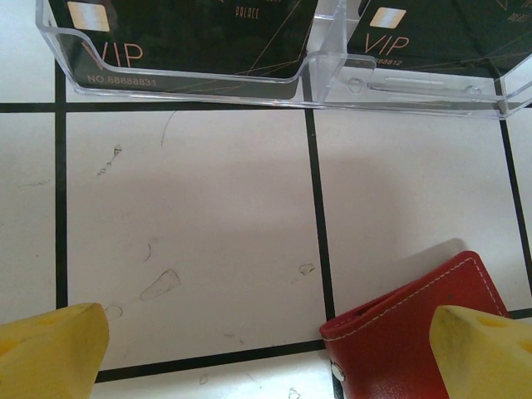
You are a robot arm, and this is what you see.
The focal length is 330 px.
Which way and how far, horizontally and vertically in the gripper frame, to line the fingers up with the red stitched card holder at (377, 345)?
To line the gripper up with the red stitched card holder at (377, 345) in its own frame, it should move 4.0 cm right and 2.9 cm down.
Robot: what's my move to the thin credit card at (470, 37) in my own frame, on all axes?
Head 8.3 cm right, 7.3 cm up and 8.2 cm forward.
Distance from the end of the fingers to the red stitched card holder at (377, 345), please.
5.2 cm from the fingertips.
